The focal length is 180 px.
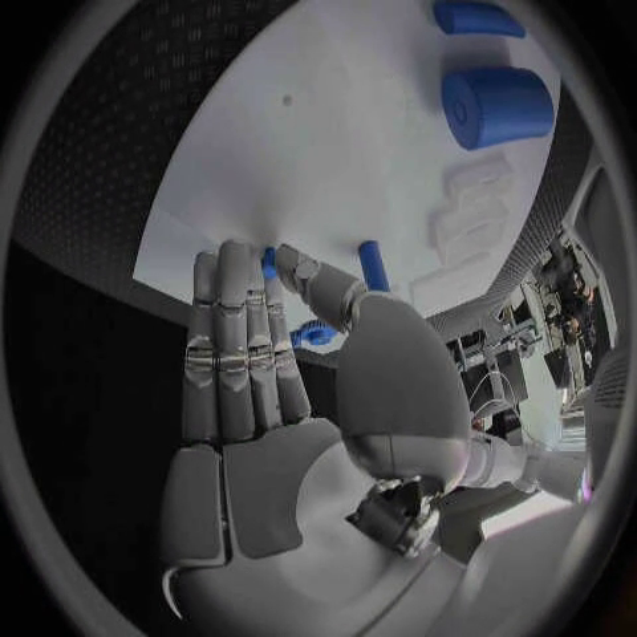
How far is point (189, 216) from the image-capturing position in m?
0.097

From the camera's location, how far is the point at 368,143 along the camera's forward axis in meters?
0.079

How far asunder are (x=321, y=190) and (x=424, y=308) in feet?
0.819

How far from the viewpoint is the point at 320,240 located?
0.454 feet

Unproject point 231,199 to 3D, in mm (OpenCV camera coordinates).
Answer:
(-52, -60, 97)

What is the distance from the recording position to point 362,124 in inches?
2.77

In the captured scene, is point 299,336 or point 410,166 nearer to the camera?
point 410,166

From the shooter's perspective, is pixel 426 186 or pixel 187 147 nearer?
pixel 187 147

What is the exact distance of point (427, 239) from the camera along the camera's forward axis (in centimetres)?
14.3

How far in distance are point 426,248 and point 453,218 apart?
0.038 metres

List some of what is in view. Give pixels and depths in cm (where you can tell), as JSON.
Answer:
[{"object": "board", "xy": [332, 147], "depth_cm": 8.1}, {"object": "larger blue cylinder", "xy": [499, 106]}, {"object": "blue peg", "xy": [373, 267], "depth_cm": 12.2}]

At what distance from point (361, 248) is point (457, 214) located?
0.094 meters

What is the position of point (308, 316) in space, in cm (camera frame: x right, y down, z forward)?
(-0.7, -0.1, 24.7)

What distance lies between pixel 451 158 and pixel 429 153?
0.020 metres

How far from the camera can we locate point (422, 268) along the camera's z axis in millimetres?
180

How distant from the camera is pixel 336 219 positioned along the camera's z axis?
12.3cm

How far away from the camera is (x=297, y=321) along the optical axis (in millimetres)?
260

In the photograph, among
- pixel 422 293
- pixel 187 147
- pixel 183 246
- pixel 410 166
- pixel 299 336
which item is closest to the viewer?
pixel 187 147
